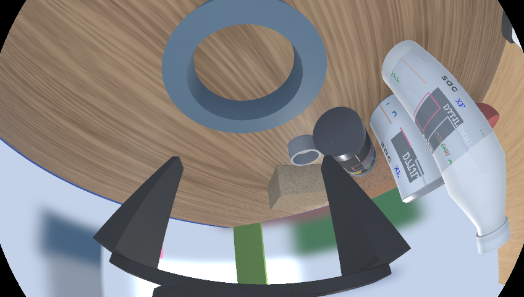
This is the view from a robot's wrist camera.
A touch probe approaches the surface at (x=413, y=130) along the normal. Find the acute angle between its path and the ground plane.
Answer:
0 degrees
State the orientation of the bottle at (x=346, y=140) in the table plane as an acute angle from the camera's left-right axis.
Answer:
46 degrees
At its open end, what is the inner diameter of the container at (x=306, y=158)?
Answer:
3.3 centimetres
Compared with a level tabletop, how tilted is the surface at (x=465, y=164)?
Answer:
90 degrees
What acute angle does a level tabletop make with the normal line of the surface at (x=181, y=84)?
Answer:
90 degrees
